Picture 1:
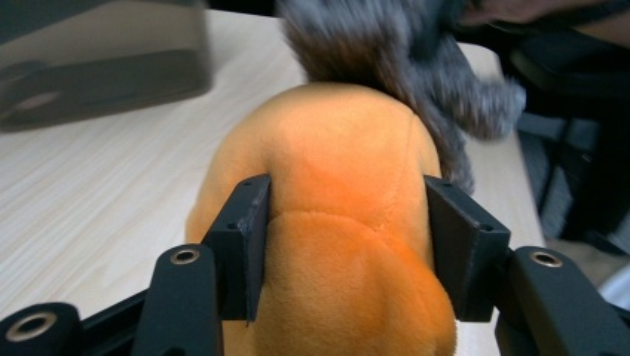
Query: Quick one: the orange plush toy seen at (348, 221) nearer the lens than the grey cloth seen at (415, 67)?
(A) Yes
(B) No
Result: (A) Yes
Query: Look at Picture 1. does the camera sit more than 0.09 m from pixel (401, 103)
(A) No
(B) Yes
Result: (B) Yes
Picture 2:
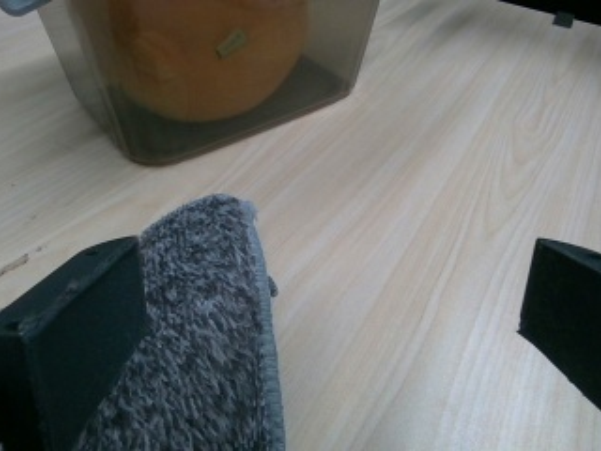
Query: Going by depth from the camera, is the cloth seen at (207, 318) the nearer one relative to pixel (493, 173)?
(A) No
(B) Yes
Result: (B) Yes
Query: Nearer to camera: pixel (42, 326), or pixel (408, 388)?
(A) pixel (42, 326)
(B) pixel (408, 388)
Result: (A) pixel (42, 326)
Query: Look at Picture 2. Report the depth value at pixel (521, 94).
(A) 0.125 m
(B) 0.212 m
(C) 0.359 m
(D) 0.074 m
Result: (C) 0.359 m
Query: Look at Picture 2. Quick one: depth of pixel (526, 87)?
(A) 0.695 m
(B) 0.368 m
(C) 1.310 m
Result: (B) 0.368 m
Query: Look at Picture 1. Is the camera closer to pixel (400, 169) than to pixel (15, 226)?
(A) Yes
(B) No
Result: (A) Yes
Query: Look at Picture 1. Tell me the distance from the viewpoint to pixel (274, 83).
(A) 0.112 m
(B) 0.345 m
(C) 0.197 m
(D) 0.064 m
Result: (B) 0.345 m
